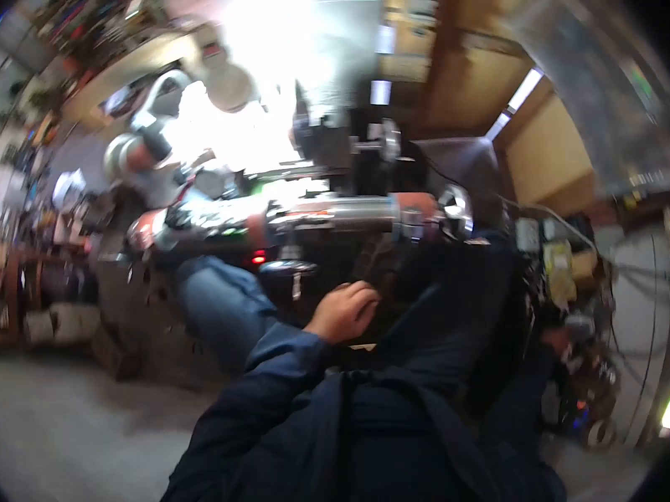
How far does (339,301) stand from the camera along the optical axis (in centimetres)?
43.0

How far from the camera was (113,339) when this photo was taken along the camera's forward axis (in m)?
1.067

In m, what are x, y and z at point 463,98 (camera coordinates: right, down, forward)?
(0.571, -0.664, 0.880)

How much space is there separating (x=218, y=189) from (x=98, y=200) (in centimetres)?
50.6

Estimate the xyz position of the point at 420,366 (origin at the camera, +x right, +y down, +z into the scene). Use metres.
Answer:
(0.168, 0.220, 0.440)

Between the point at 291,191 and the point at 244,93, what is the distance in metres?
0.315

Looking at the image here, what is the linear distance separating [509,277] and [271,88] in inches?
29.67

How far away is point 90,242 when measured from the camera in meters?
1.252

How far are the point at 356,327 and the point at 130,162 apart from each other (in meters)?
0.614

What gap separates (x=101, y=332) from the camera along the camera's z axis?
1.079 metres

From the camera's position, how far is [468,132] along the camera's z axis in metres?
1.057

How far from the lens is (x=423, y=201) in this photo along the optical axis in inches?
14.41

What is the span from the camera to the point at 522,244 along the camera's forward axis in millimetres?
567

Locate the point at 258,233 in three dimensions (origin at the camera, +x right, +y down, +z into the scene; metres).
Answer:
(-0.123, -0.029, 0.404)

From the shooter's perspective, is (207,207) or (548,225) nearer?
(207,207)

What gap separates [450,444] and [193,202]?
0.642 meters

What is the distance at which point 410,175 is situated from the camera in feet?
2.898

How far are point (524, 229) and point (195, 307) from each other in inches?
32.75

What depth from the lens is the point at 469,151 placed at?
1.062 metres
